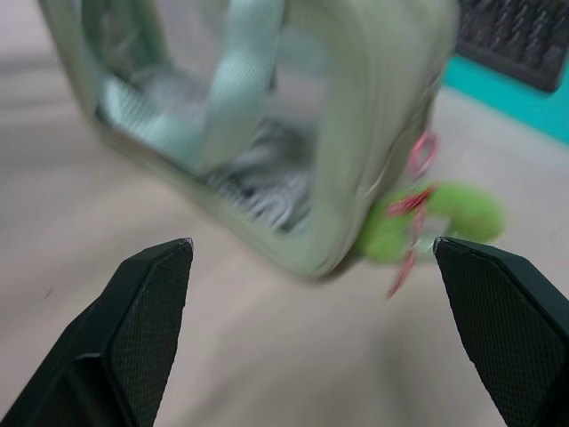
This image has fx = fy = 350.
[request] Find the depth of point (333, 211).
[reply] Approximately 17.3 cm
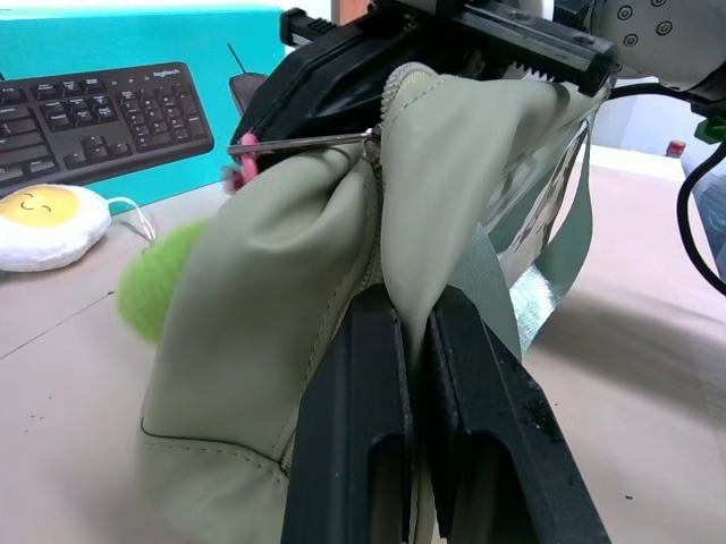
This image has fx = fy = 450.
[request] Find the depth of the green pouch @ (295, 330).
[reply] Approximately 10.0 cm
